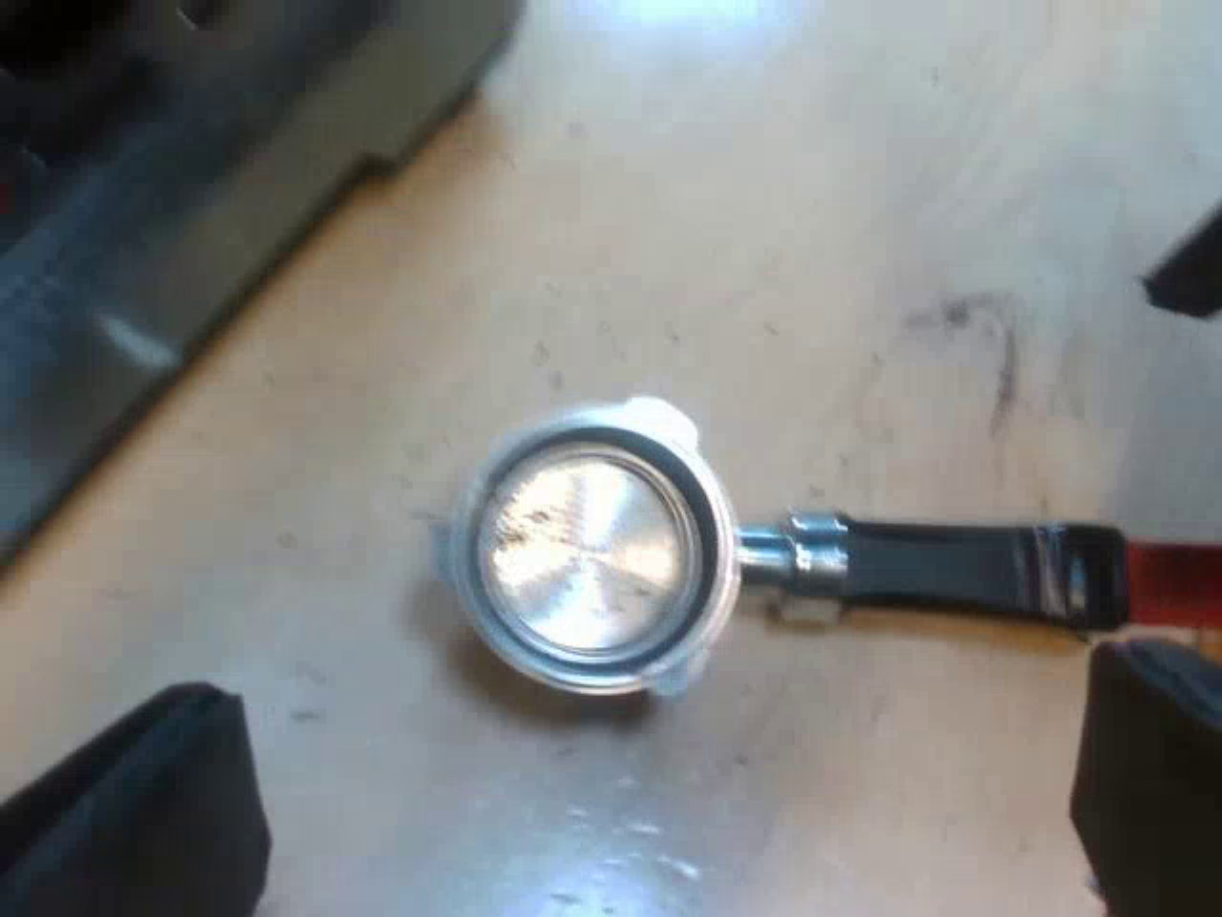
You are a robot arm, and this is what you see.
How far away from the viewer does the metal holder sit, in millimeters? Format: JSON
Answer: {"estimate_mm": 266}
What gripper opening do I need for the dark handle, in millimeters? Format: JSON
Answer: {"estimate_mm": 20}
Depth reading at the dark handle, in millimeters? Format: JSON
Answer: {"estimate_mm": 275}
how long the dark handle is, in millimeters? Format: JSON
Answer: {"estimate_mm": 66}
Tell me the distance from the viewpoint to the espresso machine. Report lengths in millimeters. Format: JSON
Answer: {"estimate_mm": 249}
